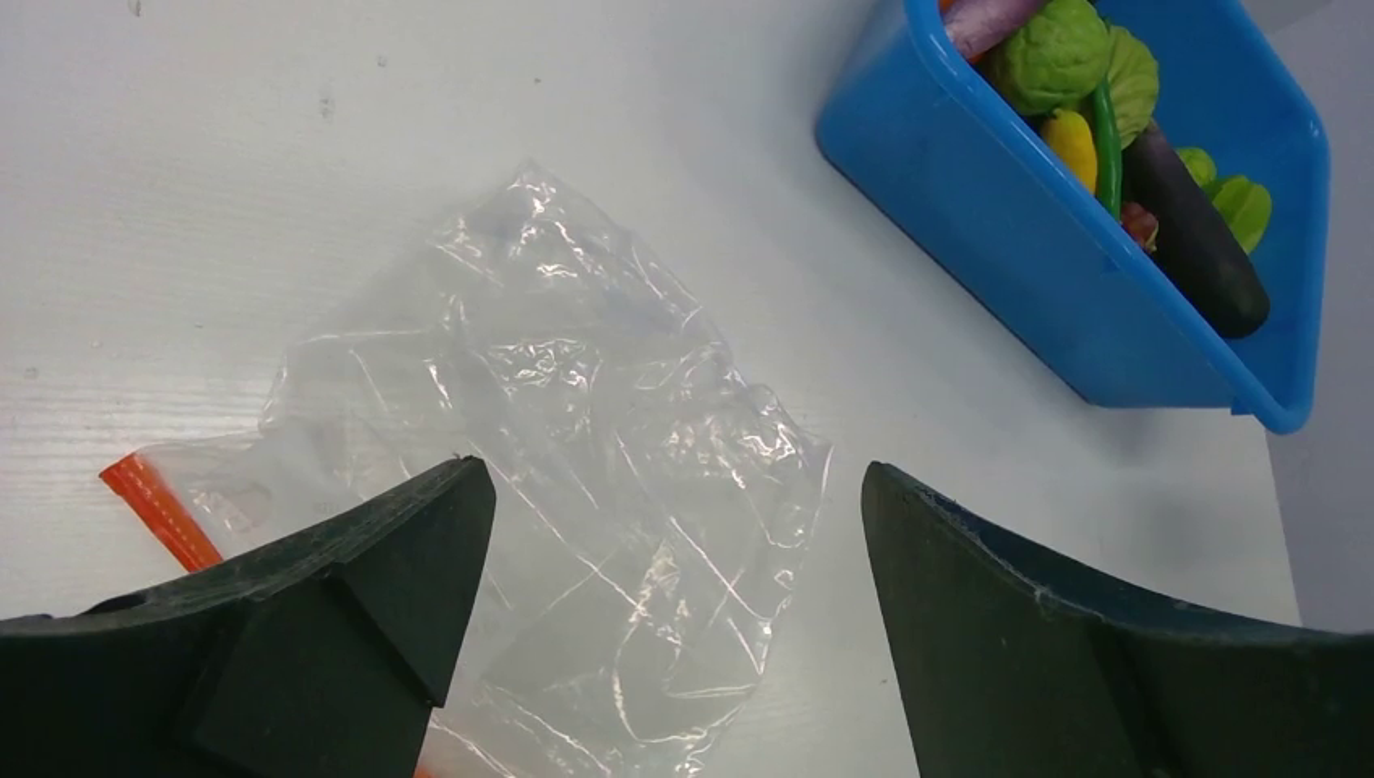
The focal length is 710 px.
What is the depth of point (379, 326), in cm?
30.6
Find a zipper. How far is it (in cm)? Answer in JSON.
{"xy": [153, 508], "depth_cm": 25.5}
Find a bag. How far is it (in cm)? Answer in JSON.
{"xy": [569, 470], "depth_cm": 33.7}
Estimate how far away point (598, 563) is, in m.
0.34
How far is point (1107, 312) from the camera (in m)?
0.44
